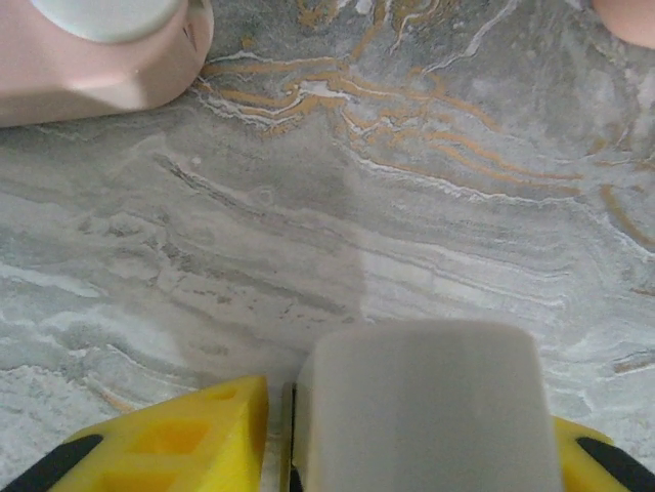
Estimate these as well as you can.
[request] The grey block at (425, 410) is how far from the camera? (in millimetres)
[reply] 54
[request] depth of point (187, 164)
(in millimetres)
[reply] 90
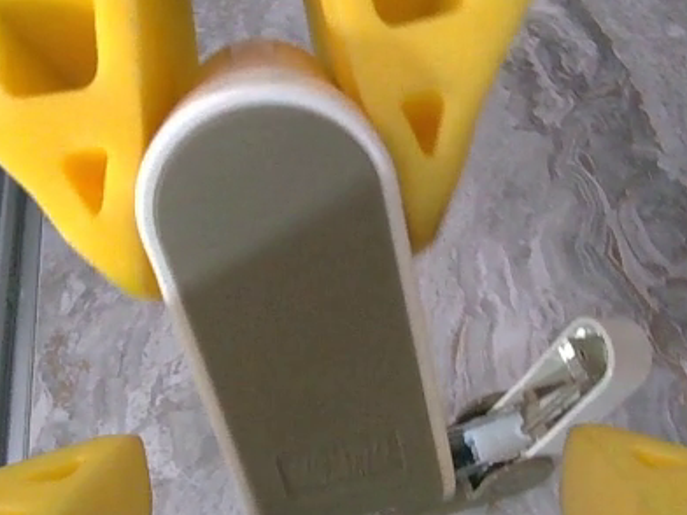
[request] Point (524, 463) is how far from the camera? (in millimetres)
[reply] 229
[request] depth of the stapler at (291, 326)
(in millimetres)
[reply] 77
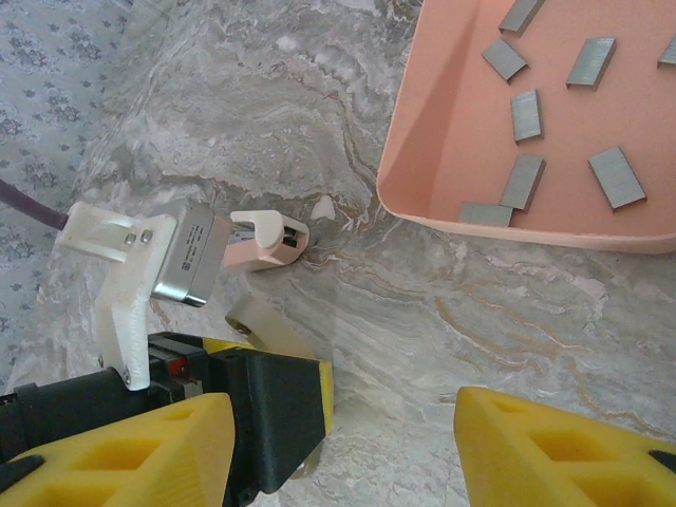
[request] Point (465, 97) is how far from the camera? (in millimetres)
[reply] 232
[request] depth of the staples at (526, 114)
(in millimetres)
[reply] 203
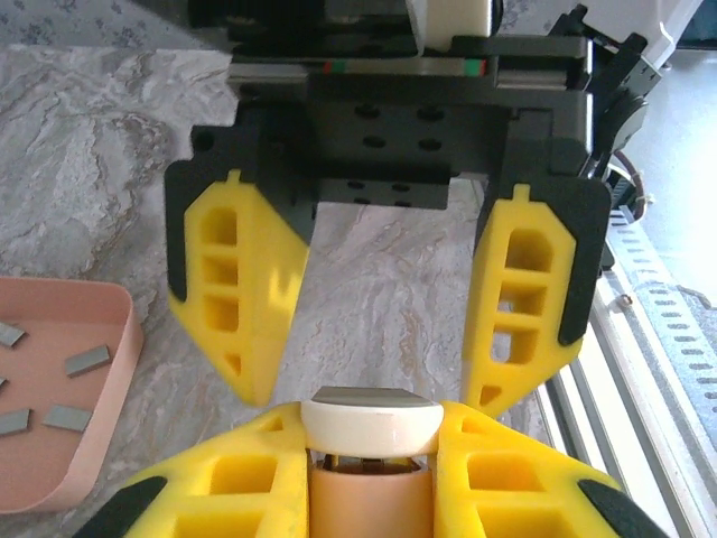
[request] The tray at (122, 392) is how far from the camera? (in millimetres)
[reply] 272
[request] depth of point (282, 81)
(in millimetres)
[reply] 117
